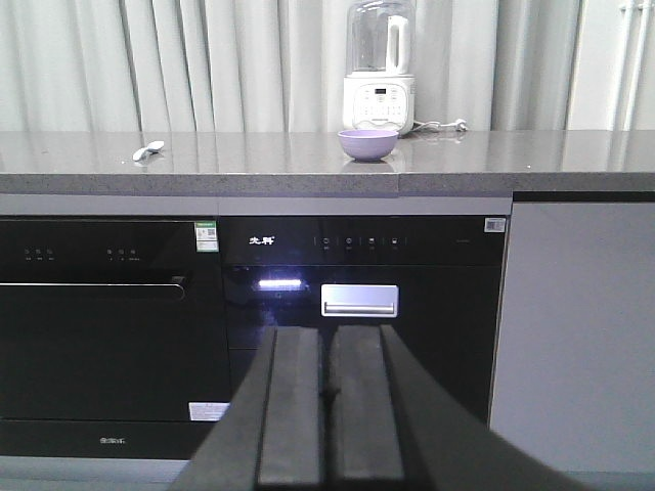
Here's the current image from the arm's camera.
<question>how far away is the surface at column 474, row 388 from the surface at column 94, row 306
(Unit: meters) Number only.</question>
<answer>0.861</answer>
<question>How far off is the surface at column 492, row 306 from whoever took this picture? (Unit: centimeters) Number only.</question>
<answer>109.2</answer>
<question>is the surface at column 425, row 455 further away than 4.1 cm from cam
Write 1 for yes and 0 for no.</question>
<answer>1</answer>
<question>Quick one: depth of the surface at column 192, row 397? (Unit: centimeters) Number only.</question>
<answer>118.3</answer>
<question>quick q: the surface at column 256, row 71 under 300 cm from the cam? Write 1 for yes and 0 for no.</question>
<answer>1</answer>
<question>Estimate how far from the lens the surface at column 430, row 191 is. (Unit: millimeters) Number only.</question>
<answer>1004</answer>
